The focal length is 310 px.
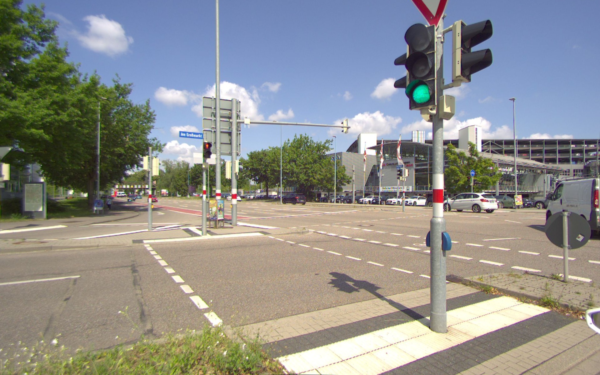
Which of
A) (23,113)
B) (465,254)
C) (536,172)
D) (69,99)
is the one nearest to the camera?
(465,254)

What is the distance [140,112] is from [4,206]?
1367 centimetres

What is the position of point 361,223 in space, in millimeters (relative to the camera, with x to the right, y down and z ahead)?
(2721, 1504, 14144)

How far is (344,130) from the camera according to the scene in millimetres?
20531

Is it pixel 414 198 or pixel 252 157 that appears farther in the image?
pixel 252 157

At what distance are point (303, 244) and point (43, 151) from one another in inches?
960

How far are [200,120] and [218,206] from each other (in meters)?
4.53

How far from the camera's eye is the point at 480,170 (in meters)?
32.5

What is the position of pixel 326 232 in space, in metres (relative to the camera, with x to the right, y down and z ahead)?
(0.88, 1.51, 11.24)

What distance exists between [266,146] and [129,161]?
97.7ft

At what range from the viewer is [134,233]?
11482 mm

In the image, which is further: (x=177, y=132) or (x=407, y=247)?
(x=177, y=132)

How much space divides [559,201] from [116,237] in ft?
53.9

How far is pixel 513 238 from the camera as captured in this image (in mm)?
9669

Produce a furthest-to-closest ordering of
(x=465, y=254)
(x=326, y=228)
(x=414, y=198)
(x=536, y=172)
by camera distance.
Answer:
(x=536, y=172) → (x=414, y=198) → (x=326, y=228) → (x=465, y=254)

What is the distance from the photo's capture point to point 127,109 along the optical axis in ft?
106

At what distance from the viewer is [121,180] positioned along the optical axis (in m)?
60.5

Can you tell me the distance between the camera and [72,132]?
21.1 m

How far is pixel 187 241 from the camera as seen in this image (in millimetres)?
9253

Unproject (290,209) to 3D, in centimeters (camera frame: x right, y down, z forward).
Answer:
(-106, 164, 2664)

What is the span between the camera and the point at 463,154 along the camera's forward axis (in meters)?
32.6

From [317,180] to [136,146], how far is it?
27823 mm

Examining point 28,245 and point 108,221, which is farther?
point 108,221
